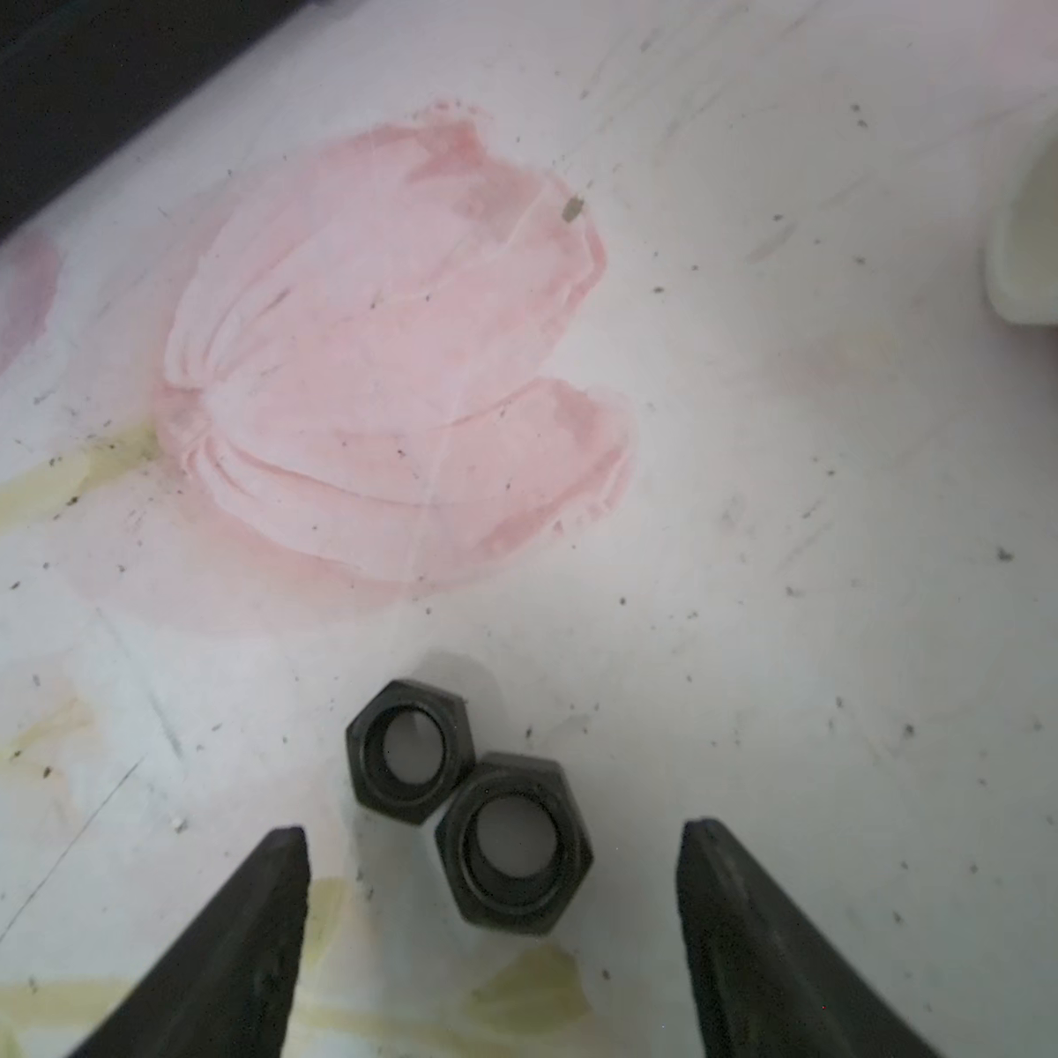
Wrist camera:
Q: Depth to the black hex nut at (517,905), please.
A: Depth: 9.7 centimetres.
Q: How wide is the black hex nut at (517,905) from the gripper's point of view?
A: Somewhere near 2.4 centimetres.
